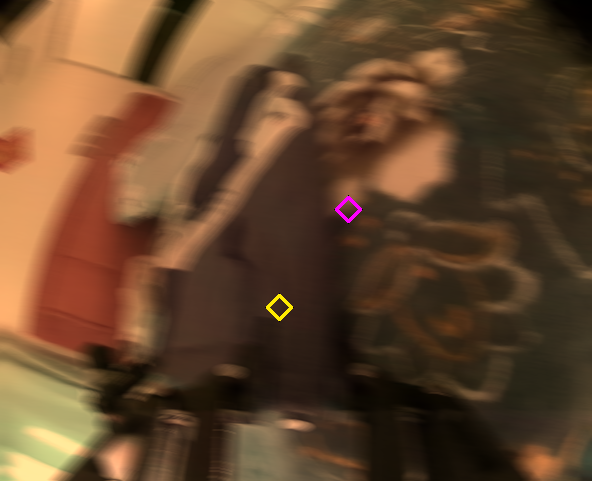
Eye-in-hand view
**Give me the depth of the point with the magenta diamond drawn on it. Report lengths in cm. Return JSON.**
{"value_cm": 13.3}

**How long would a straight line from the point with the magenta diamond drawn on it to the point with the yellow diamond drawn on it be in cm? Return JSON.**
{"value_cm": 6.5}

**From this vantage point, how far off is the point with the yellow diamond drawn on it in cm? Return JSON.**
{"value_cm": 12.7}

